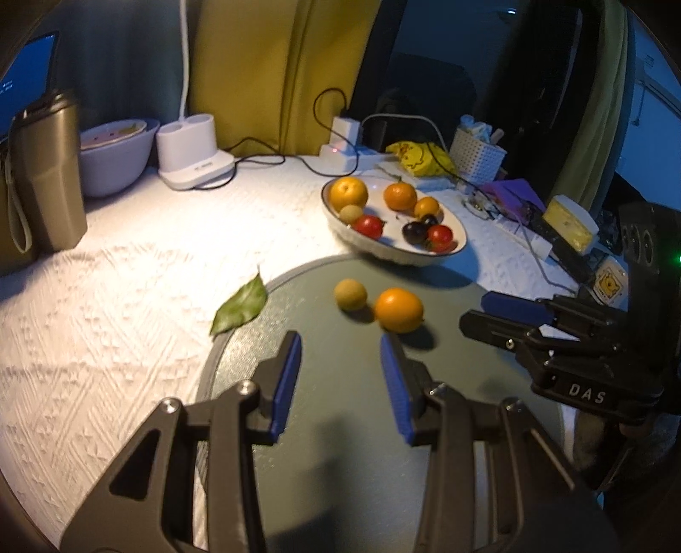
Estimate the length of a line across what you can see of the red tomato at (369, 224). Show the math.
True span ≈ 2.7 cm
Opposite edges: (357, 219), (382, 231)
Apparent span = √((382 - 357)² + (231 - 219)²) = 28 px
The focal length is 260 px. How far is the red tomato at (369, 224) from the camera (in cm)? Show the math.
Depth = focal length · true span / apparent span = 260 · 2.7 / 28 = 25.1 cm
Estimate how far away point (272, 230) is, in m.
0.259
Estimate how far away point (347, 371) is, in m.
0.166
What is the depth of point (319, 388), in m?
0.154
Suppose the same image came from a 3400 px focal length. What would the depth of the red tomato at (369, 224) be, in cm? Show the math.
Depth = focal length · true span / apparent span = 3400 · 2.7 / 28 = 327.9 cm
